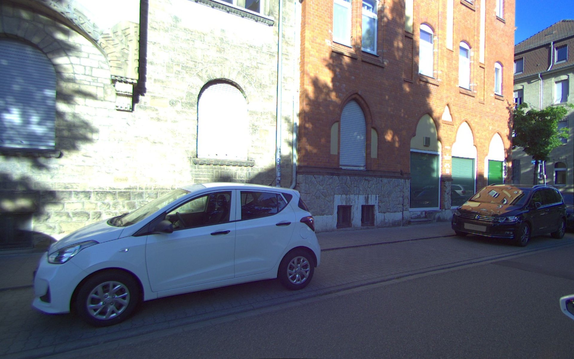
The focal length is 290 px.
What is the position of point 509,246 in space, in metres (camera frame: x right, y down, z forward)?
(5.65, 1.59, 7.54)

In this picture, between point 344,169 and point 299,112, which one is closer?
point 299,112

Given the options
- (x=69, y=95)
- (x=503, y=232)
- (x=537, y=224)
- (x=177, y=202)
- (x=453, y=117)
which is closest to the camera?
(x=177, y=202)

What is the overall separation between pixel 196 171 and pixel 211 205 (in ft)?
8.43

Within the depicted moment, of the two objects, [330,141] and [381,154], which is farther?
[381,154]

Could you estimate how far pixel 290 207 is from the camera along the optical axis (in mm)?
4379

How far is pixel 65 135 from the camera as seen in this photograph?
19.4 feet

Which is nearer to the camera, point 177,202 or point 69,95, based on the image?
point 177,202

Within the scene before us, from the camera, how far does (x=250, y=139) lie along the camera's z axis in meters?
7.96

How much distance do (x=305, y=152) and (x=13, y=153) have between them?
6439mm

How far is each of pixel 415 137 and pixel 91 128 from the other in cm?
1065

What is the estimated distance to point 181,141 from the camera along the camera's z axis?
7048 mm

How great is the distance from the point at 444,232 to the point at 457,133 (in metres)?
5.87

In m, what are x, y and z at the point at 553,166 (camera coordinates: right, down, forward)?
(24.23, -1.35, 27.00)

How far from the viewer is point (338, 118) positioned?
30.4 feet

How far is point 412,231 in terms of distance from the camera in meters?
8.89

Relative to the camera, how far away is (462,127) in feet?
43.6

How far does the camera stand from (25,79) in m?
5.78

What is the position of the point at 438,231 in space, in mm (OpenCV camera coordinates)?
(4640, 1486, 9157)

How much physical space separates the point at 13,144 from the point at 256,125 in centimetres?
502

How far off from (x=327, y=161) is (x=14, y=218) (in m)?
7.34

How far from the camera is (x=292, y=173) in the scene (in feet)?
28.1

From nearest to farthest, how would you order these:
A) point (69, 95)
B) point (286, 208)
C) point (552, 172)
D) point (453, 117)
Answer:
point (286, 208) < point (69, 95) < point (453, 117) < point (552, 172)
